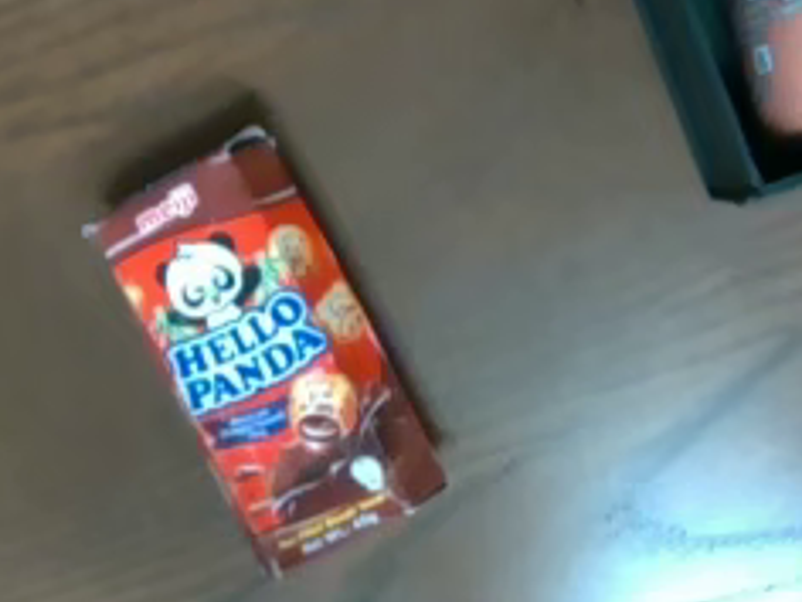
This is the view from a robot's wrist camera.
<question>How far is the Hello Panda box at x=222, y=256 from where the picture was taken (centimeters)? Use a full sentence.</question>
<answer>In this image, the depth of the Hello Panda box at x=222, y=256 is roughly 38.5 centimeters.</answer>
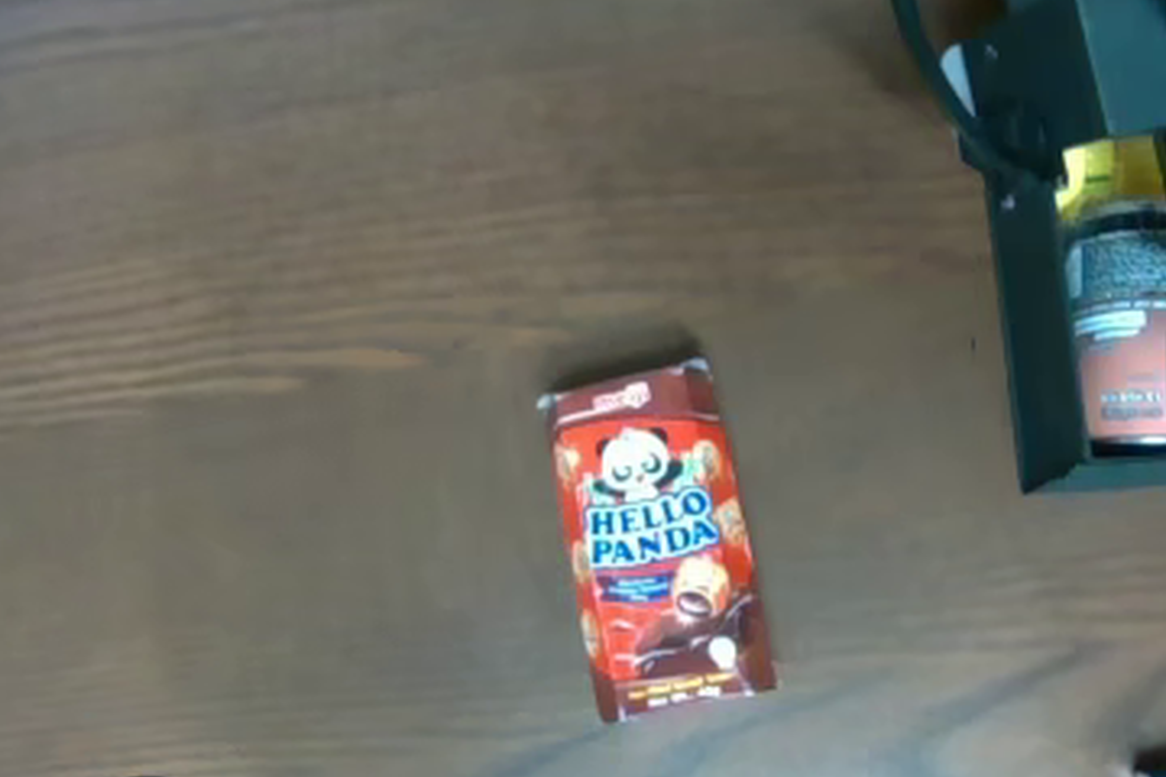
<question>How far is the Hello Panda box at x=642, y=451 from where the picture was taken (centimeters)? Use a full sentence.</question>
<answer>In this image, the depth of the Hello Panda box at x=642, y=451 is roughly 44.9 centimeters.</answer>
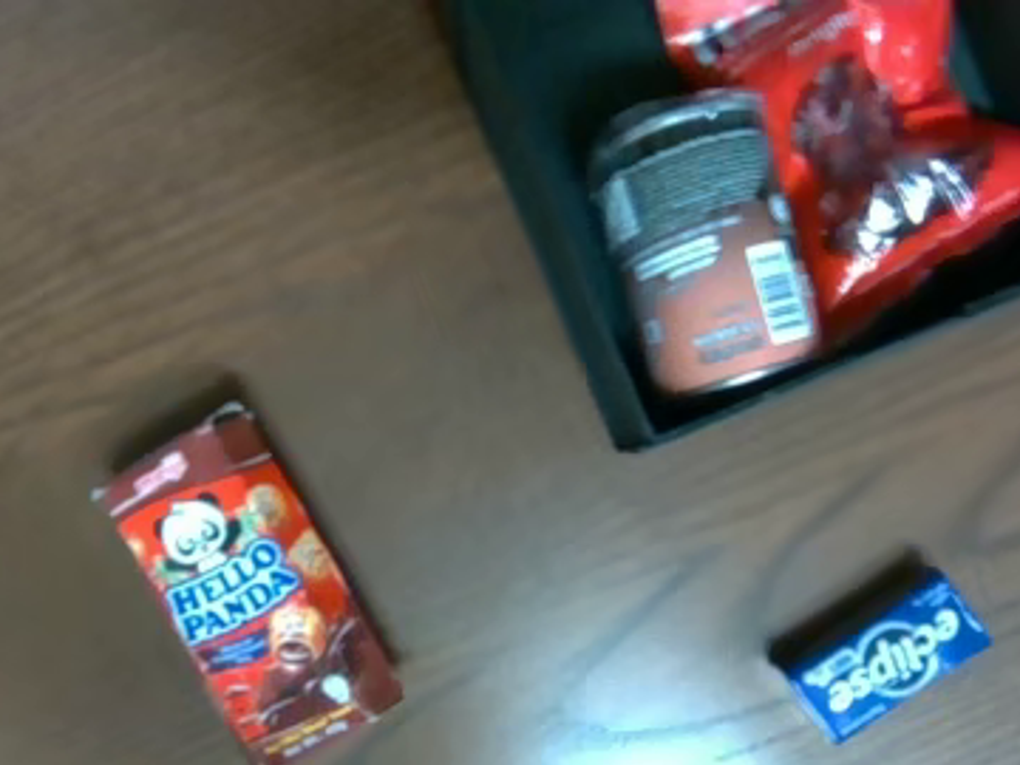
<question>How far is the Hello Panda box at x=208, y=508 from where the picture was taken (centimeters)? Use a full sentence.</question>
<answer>In this image, the depth of the Hello Panda box at x=208, y=508 is roughly 38.3 centimeters.</answer>
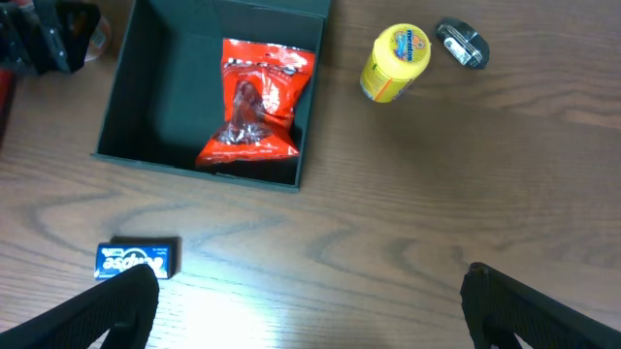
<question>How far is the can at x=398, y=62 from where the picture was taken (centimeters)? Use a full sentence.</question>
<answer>In this image, the depth of the can at x=398, y=62 is roughly 30.7 centimeters.</answer>
